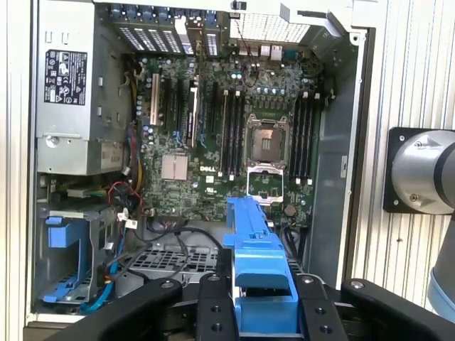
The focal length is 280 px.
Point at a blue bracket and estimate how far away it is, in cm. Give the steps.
Location: (261, 266)
Edge pixels: (234, 270), (287, 261)
Size in pixels = √((287 − 234)² + (270 − 261)²) = 54 px
Real size ≈ 2.1 cm
Depth = focal length × real size ÷ size in pixels = 280 × 2.1 ÷ 54 = 10.9 cm
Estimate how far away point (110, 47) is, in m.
0.389
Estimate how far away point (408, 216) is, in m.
0.546
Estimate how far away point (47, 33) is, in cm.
33.6
